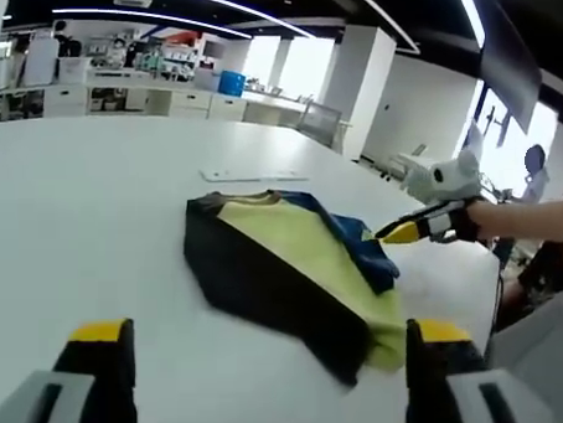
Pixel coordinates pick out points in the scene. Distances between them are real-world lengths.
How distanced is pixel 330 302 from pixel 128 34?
6.85 metres

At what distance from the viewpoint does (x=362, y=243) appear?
1.348ft

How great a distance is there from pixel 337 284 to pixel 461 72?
17.912 feet

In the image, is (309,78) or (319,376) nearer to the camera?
(319,376)

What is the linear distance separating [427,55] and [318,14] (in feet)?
7.59

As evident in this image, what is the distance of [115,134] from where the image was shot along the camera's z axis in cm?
62.6

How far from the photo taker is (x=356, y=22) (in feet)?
12.51

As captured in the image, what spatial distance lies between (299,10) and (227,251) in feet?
18.14

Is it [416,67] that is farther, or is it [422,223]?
[416,67]

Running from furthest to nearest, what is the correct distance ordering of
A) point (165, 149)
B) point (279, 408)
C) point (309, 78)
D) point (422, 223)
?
point (309, 78) > point (165, 149) > point (422, 223) > point (279, 408)

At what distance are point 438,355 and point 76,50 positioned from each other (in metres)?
4.58

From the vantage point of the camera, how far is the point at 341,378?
0.21m

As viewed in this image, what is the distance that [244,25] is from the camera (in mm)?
5471

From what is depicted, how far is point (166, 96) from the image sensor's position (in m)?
2.10

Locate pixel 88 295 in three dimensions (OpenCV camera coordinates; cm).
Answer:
(-19.4, 8.6, 20.1)

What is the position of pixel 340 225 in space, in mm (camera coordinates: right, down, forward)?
(110, 25, 479)

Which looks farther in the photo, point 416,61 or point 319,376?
point 416,61

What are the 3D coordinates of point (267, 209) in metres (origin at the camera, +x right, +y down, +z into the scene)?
(-0.025, -0.005, 0.461)

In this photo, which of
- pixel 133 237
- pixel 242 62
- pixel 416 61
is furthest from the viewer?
pixel 242 62

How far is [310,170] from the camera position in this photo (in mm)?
787

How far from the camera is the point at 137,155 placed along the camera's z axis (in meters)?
0.53

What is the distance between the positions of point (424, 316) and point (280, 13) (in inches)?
235.75

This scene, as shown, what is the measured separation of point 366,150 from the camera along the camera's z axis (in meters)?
5.20
